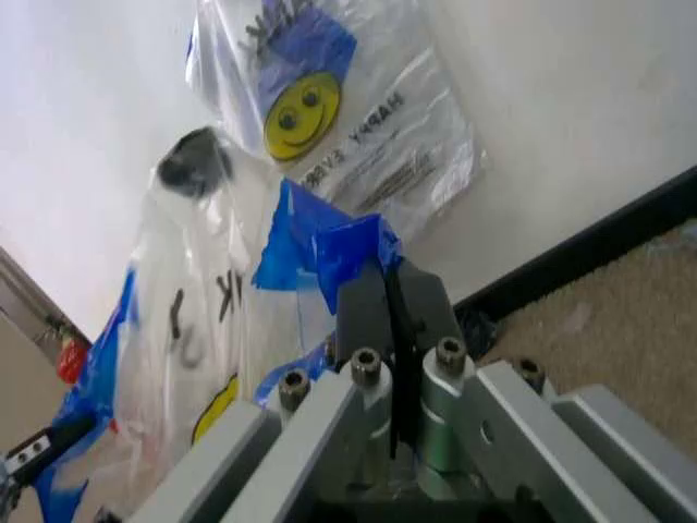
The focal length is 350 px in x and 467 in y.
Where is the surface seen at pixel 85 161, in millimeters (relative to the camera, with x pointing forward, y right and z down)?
(630, -472, -138)

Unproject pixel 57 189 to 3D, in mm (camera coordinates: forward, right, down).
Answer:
(673, -560, -108)

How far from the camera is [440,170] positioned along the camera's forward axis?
43.9cm

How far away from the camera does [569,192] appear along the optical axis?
45.9 cm

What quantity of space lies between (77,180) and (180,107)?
275 millimetres

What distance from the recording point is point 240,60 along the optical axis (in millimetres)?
423

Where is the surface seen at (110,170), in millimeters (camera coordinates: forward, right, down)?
(626, -424, -125)

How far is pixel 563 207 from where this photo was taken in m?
0.47

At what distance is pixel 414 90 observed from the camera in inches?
16.65

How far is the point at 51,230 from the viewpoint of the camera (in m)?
0.72

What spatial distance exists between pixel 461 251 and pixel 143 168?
0.54 meters

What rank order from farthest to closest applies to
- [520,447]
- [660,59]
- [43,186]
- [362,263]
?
[43,186]
[660,59]
[362,263]
[520,447]

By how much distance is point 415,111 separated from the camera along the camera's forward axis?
42.9cm

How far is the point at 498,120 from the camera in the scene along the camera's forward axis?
0.44m

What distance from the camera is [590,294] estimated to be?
0.47m

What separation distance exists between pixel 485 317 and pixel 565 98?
0.25 m

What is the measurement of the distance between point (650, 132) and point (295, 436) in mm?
523

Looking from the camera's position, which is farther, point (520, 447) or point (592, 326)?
point (592, 326)

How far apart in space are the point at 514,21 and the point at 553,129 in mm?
110

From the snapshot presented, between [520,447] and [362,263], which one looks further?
[362,263]

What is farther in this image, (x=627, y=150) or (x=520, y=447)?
(x=627, y=150)

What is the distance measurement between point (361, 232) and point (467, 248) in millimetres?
432

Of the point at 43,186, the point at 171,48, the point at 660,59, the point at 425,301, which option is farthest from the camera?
the point at 43,186
